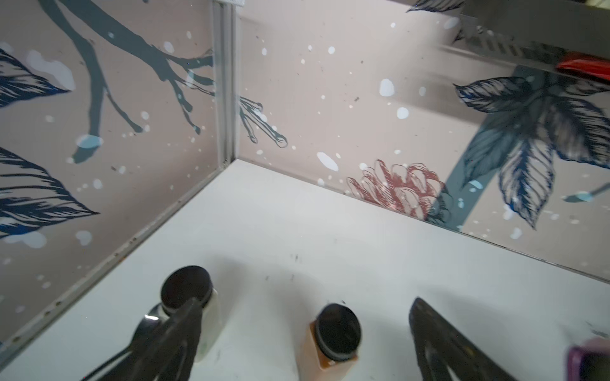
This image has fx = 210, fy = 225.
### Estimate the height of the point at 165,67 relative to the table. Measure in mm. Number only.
205

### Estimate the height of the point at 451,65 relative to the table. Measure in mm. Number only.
296

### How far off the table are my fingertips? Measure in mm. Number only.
214

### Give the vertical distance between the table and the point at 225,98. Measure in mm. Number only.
133

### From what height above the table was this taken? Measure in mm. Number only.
308

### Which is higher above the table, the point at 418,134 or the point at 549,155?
point at 549,155

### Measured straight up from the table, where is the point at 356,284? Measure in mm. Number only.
0

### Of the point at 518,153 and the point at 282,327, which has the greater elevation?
point at 518,153

